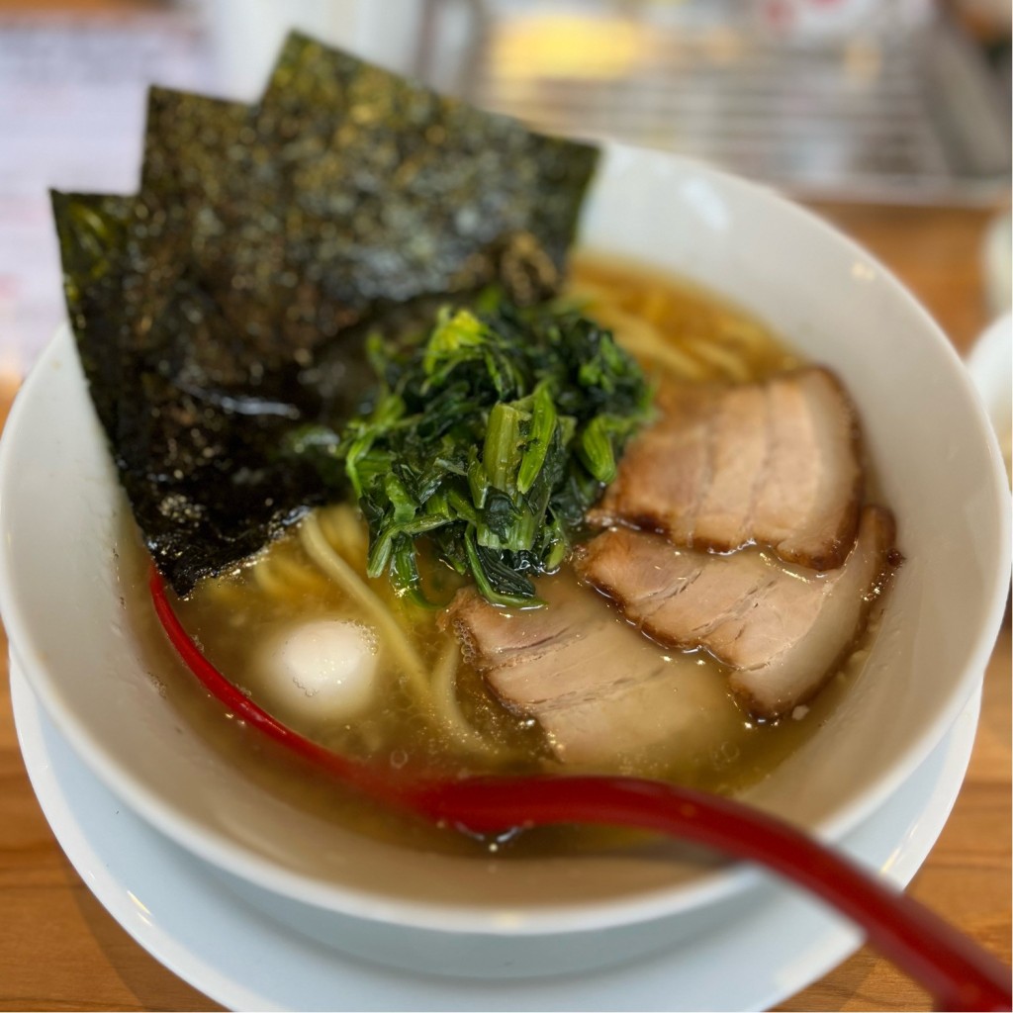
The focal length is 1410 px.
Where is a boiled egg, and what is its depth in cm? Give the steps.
Pixel: (322, 669)
Edge pixels: (262, 675), (376, 663)
Size in pixels = sqrt((376 - 262)^2 + (675 - 663)^2) = 115 px
Physical size: about 2.3 cm
Depth = focal length * physical size / size in pixels = 1410 * 2.3 / 115 = 28.2 cm
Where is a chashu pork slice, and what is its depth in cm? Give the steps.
Pixel: (746, 606)
Edge pixels: (579, 571), (864, 622)
Size in pixels = sqrt((864 - 579)^2 + (622 - 571)^2) = 290 px
Physical size: about 6.0 cm
Depth = focal length * physical size / size in pixels = 1410 * 6.0 / 290 = 29.2 cm
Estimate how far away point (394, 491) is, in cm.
30.0
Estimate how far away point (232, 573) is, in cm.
30.6
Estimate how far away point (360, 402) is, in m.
0.347
